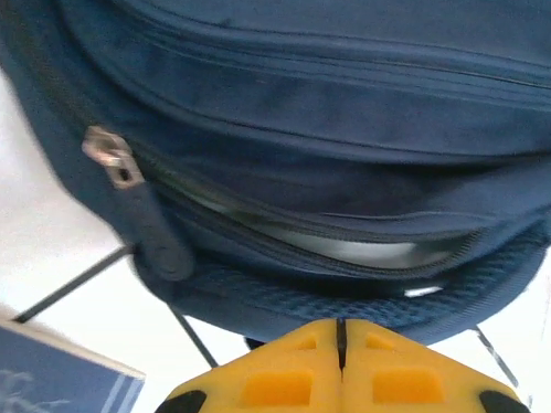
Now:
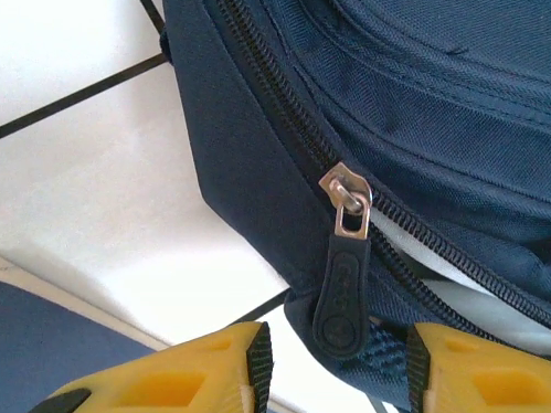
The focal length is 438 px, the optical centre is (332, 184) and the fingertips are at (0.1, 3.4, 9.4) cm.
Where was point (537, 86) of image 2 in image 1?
[307, 40]
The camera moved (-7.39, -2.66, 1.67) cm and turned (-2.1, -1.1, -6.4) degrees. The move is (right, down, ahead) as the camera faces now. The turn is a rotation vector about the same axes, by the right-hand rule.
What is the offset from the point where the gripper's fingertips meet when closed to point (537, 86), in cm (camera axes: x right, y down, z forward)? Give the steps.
Same point in image 1: (307, 40)
Lens distortion: small
Corrected for the turn = (307, 40) rotated by (2.1, 1.1, 6.4) degrees = (332, 21)
Disparity in x = 332 - 537 = -205 px
Pixels from centre = 332 - 332 = 0 px
Depth = (focal length * move right - pixels from centre * move ahead) / disparity = (438 * (-7.39) - 0 * 1.67) / (-205) = (-3236.82 - 0) / (-205) = -3236.82 / (-205) = 15.8 cm
Right of the camera = (x - centre x) * depth / focal length = (537 - 332) * 15.8 / 438 = 7.4 cm
Down from the camera = (y - centre y) * depth / focal length = (86 - 184) * 15.8 / 438 = -3.5 cm
Offset = (right, down, depth) - fingertips = (7.4, -3.5, 15.8) - (0.1, 3.4, 9.4) = (7.3, -6.9, 6.4) cm
If I closed now, would that point be between the fingertips? no
